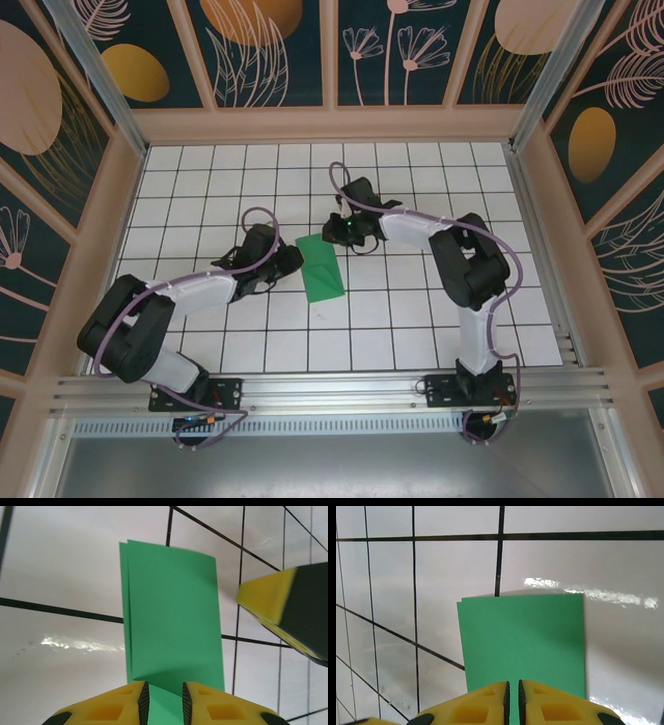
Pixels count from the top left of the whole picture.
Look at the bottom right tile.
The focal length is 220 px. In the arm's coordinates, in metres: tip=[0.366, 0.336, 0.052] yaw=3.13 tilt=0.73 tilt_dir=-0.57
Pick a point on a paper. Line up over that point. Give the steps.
Paper: pixel (524, 642)
Going straight down, the gripper lands at: (553, 666)
Error right in the image ≈ -0.020 m
Error up in the image ≈ 0.011 m
Image right, in the arm's axes = (cos(yaw), sin(yaw)) = (cos(3.13), sin(3.13)) = (-1.000, 0.012)
Image up, in the arm's axes = (-sin(yaw), cos(yaw)) = (-0.012, -1.000)
Move = error right × image right + error up × image up = -0.020 × (-1.000, 0.012) + 0.011 × (-0.012, -1.000) = (0.020, -0.011) m
New position = tip + move = (0.366, 0.336) + (0.020, -0.011) = (0.386, 0.325) m
Distance to move = √(0.020² + (-0.011)²) = 0.023 m
Already lined up (within 0.02 m)? 0.023 ≥ 0.02, so no
